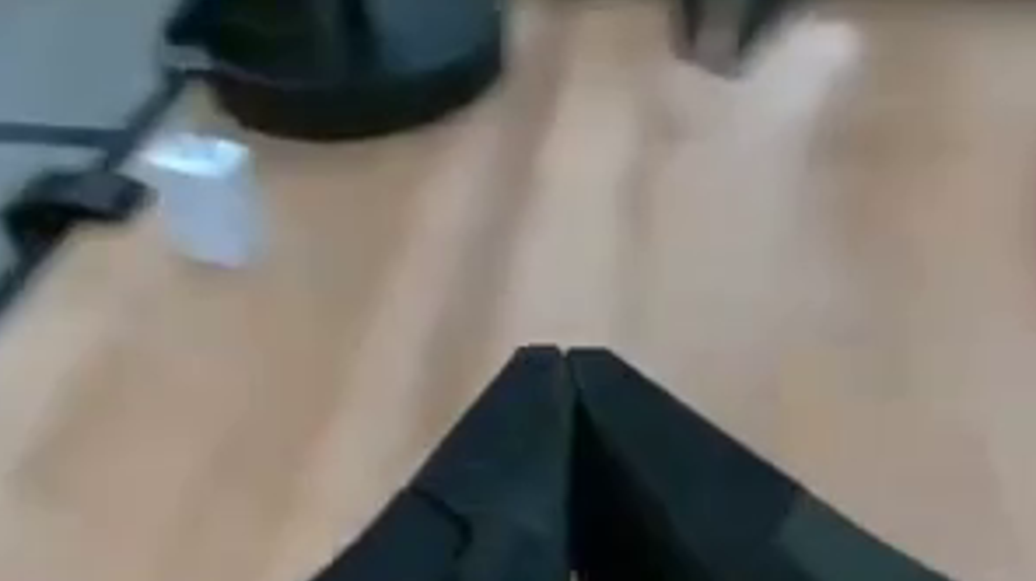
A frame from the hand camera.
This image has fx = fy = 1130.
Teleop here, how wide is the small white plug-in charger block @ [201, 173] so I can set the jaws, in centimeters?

~3.9 cm

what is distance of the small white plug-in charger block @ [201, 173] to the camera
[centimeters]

~41.6 cm

